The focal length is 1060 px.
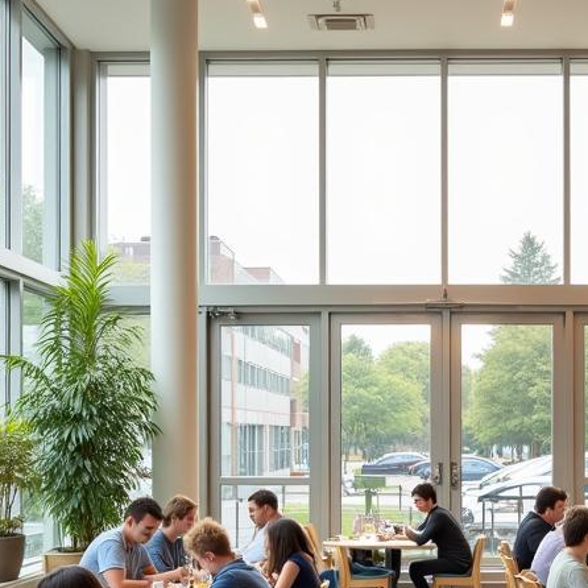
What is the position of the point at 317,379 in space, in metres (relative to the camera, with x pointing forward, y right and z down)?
(10.89, 0.24, 0.87)

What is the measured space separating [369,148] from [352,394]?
254cm

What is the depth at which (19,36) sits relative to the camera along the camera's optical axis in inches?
398

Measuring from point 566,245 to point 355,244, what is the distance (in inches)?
84.8

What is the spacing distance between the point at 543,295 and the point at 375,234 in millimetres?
1844

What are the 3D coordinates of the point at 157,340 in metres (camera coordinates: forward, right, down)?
(9.04, -1.11, 0.40)

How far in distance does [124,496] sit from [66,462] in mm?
537

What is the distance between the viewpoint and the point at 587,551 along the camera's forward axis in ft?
17.2

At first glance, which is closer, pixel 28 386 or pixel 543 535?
pixel 543 535

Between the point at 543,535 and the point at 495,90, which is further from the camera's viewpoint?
the point at 495,90

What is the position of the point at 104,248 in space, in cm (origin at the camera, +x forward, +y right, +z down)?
(1154, -192, -43)

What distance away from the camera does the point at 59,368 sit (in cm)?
883

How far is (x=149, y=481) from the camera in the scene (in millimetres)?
9721

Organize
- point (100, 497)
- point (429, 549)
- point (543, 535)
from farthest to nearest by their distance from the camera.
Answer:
point (429, 549), point (100, 497), point (543, 535)

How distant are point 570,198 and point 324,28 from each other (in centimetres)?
293

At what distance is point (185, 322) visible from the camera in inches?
356

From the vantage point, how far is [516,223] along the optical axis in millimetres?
10878

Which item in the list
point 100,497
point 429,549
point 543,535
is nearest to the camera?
point 543,535

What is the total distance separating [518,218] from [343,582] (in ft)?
14.2

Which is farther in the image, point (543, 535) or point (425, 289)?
point (425, 289)

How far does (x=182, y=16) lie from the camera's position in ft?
29.5

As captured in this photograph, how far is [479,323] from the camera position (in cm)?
1071

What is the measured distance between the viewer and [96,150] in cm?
1158
